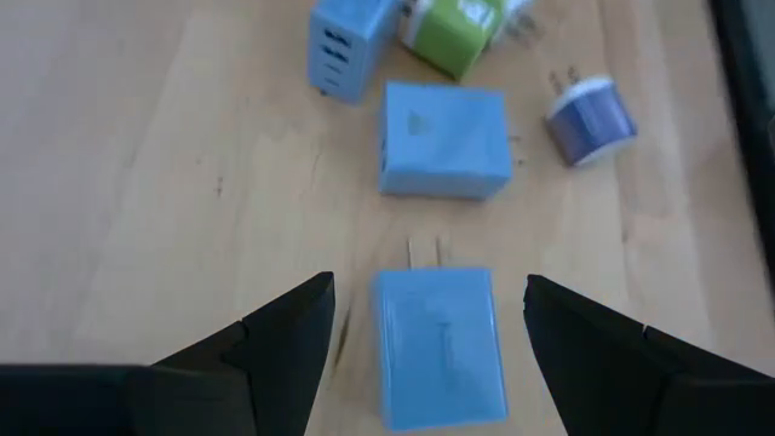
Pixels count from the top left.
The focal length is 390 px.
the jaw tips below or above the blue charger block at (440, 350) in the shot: above
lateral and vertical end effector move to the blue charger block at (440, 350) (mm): right by 7; down by 36
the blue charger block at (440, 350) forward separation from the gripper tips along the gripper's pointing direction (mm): 19
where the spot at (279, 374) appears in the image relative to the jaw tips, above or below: below
